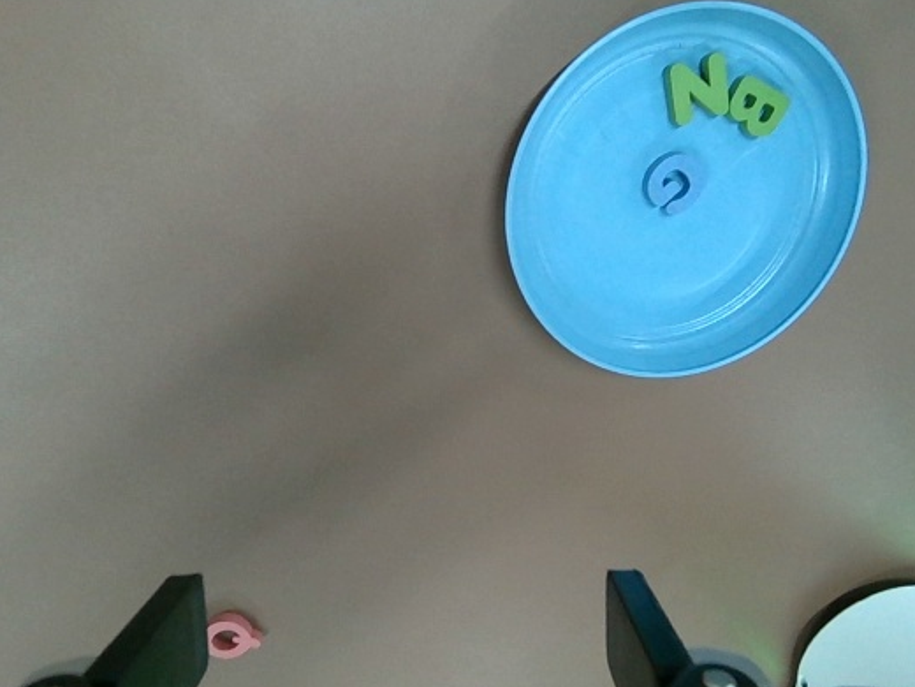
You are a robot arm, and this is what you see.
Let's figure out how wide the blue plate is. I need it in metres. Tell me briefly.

Somewhere near 0.196 metres.

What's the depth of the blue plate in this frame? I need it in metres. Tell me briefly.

Approximately 0.390 metres.

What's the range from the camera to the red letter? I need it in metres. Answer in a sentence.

The camera is 0.456 metres from the red letter.

